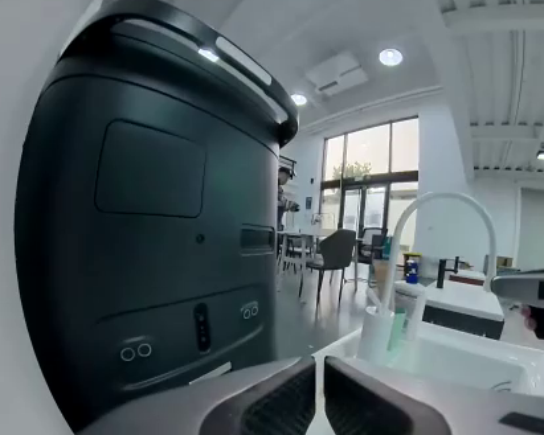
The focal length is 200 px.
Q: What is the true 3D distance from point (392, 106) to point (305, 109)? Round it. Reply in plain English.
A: 2.9 metres
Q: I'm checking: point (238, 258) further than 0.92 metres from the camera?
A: no
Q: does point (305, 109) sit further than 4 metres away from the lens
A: yes
